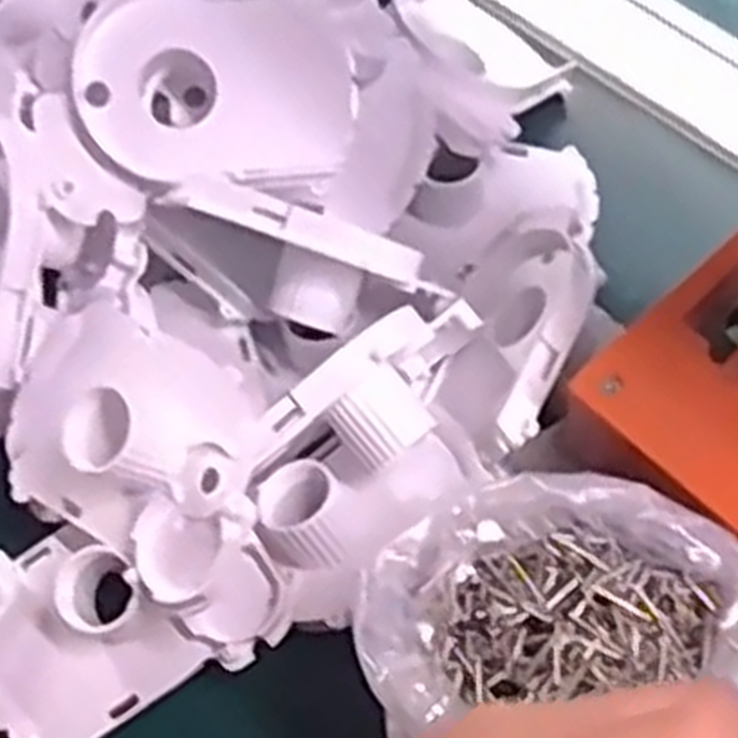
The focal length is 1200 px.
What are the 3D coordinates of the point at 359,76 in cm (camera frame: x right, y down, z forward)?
(-0.2, -9.6, 42.3)

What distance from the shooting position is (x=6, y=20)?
421 millimetres

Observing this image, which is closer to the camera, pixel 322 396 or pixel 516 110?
pixel 322 396

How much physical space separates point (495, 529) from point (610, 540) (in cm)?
3.4

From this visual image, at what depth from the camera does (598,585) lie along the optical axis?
334 millimetres

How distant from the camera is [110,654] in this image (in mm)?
381

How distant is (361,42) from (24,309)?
0.142 metres

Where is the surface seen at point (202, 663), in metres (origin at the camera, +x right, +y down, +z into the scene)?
(-0.053, 0.094, 0.375)

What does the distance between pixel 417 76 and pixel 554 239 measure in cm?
7.5

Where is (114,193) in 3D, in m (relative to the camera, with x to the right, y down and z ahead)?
(-0.081, -0.054, 0.404)

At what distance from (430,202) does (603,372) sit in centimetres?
12.2

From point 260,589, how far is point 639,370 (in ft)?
0.445

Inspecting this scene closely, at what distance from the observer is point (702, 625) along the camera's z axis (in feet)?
1.081

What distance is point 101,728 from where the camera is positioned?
0.372 metres

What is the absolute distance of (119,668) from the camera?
14.89 inches

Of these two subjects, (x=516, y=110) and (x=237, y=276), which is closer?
(x=237, y=276)

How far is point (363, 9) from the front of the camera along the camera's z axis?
430 millimetres

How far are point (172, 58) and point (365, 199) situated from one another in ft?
0.249

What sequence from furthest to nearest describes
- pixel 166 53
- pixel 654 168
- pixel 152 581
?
1. pixel 654 168
2. pixel 166 53
3. pixel 152 581

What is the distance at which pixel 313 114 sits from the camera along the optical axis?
410 mm

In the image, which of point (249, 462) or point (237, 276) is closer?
point (249, 462)

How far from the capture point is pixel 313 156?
1.329 feet

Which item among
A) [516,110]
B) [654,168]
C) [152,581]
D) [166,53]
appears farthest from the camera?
[654,168]
